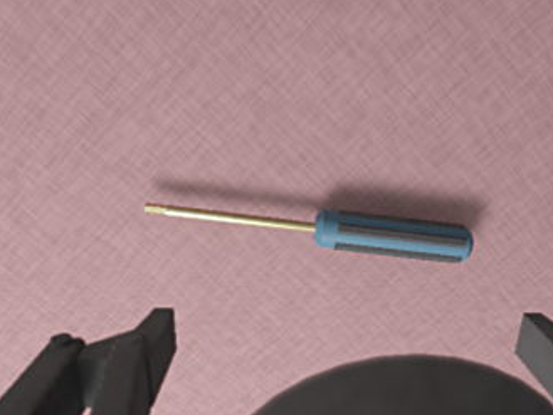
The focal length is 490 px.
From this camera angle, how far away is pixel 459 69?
0.226 m

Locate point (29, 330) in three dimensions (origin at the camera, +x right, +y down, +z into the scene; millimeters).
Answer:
(-132, 68, 265)

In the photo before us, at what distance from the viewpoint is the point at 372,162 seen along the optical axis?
0.237 metres

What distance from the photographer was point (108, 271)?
25.5 centimetres

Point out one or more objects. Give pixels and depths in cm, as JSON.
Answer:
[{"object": "screwdriver", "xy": [355, 232], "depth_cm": 22.6}]

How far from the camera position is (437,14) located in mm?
221

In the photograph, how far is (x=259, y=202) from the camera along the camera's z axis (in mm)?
244

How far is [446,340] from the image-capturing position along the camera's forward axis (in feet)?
0.852

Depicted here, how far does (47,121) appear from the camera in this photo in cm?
23.8

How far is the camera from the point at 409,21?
222 millimetres
